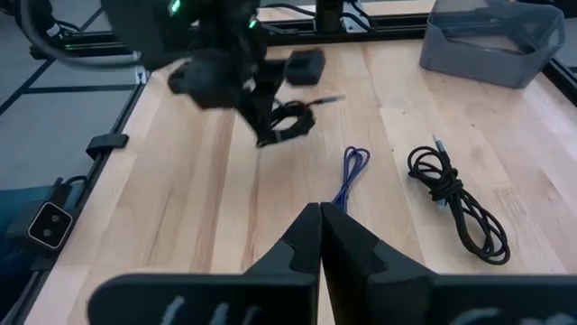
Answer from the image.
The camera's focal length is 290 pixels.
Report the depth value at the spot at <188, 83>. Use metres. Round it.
approx. 0.25 metres
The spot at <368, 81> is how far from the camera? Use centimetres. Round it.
approx. 50 centimetres
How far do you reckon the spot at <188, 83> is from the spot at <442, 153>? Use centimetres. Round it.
approx. 29 centimetres
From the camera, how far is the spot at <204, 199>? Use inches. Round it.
approx. 15 inches
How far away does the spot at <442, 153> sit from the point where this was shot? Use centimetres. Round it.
approx. 34 centimetres
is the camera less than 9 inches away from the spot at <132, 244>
no
